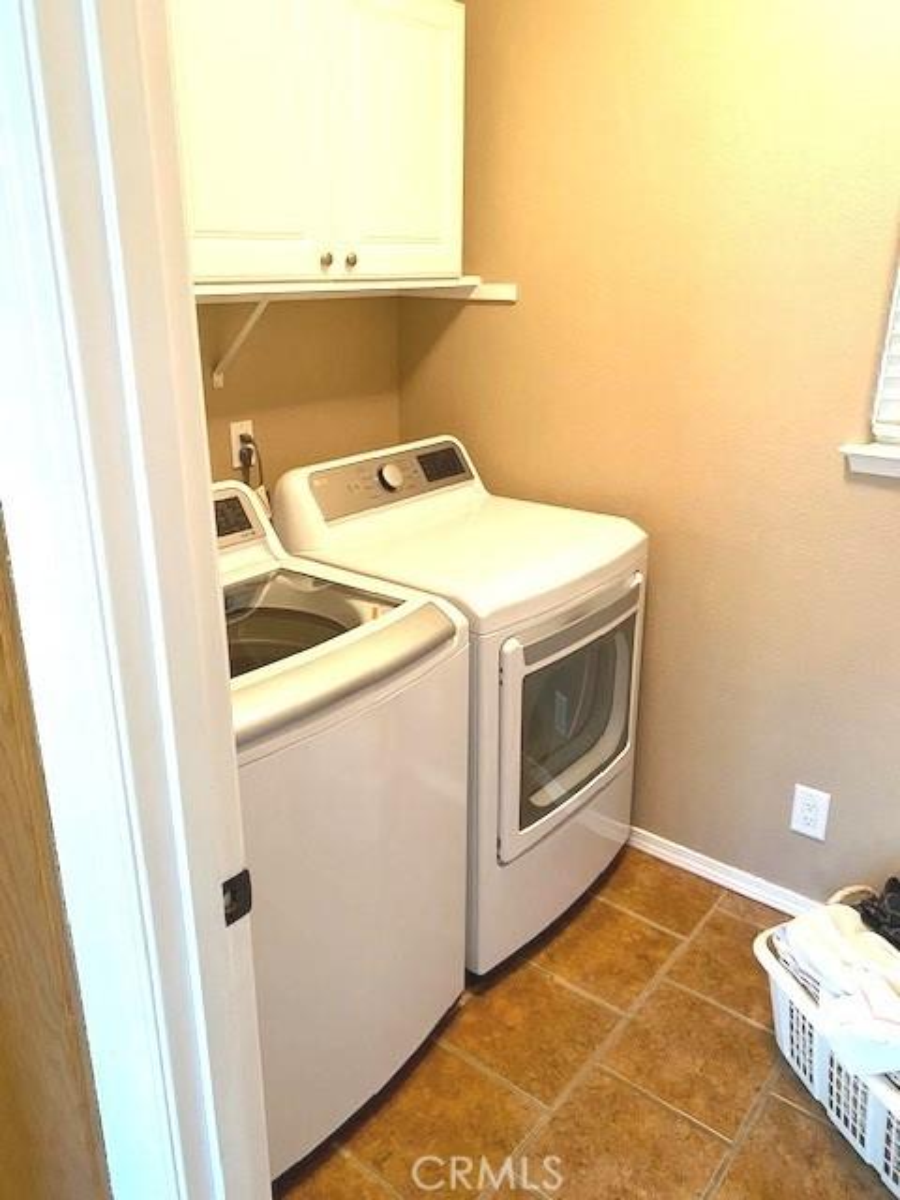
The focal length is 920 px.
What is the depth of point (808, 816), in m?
2.14
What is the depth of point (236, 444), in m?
2.20
